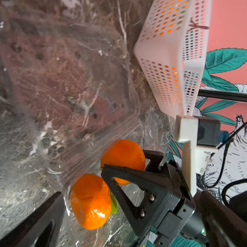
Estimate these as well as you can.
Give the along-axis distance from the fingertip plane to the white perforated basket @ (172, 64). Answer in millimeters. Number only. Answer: 182
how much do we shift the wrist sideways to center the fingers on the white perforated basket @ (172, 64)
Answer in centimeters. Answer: right by 6.9
